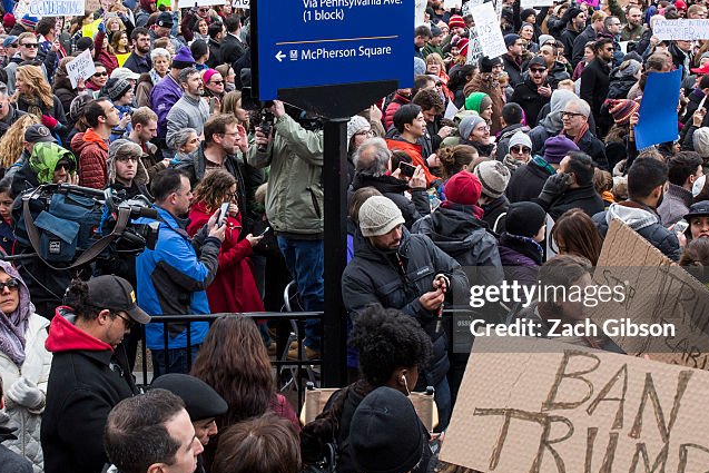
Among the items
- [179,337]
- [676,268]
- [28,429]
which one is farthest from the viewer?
[179,337]

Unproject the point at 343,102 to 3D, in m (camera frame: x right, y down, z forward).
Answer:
(-0.05, -0.59, 4.68)

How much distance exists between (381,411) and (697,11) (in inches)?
516

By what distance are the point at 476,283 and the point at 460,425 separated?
251 centimetres

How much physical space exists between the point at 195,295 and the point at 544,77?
614 centimetres

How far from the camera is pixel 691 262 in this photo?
5067mm

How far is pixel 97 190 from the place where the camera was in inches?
226

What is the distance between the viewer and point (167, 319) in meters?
5.63

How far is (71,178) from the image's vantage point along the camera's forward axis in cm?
656

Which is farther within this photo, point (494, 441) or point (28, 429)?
point (28, 429)

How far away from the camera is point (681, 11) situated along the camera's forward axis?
16.9 metres

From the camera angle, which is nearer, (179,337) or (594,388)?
(594,388)

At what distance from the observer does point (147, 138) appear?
818 centimetres

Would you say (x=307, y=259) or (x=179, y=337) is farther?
(x=307, y=259)

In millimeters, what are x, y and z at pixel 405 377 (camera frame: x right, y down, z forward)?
(194, 536, 4066)

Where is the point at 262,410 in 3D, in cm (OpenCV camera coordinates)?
(-36, 67, 413)

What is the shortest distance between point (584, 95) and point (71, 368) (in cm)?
856

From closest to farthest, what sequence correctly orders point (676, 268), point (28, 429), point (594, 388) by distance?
point (594, 388)
point (676, 268)
point (28, 429)

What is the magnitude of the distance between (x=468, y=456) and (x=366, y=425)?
12.5 inches

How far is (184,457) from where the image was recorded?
10.9 feet

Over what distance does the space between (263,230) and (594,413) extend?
4.89 metres

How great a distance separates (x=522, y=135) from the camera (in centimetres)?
786

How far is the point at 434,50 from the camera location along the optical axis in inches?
528
